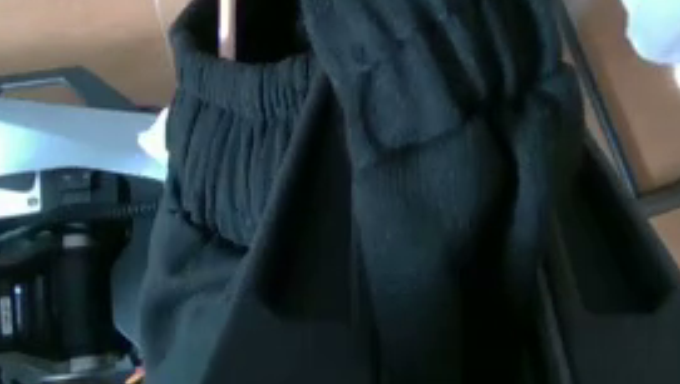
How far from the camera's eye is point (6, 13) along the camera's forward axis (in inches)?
48.78

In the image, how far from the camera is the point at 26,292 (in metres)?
0.993

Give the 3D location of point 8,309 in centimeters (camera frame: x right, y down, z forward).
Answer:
(-38.8, 13.6, 98.0)

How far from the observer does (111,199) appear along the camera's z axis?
100.5cm

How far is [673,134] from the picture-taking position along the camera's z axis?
47.34 inches

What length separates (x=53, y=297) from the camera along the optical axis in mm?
1004

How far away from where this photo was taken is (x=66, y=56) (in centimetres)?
123.5

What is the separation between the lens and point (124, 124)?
998 millimetres

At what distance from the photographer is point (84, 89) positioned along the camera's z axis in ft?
3.342

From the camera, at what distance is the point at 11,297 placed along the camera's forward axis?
3.224 ft
